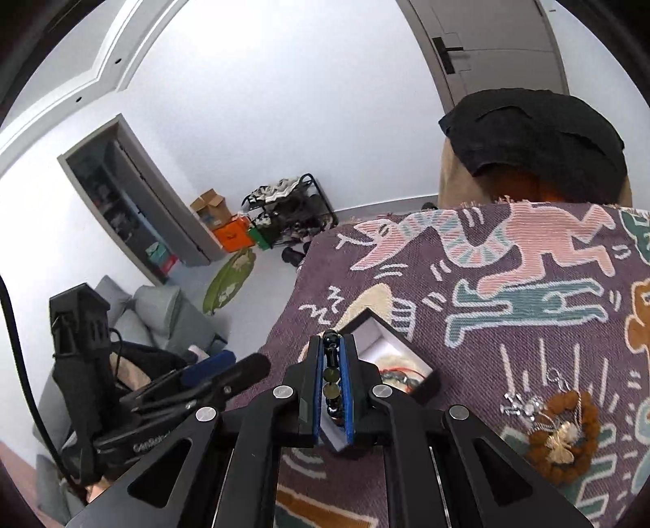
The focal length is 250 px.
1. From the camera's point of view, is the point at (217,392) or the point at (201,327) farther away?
The point at (201,327).
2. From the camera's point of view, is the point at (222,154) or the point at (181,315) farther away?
The point at (222,154).
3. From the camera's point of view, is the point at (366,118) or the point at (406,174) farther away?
The point at (406,174).
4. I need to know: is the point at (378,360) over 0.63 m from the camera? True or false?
False.
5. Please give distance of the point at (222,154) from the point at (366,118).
1.26 m.
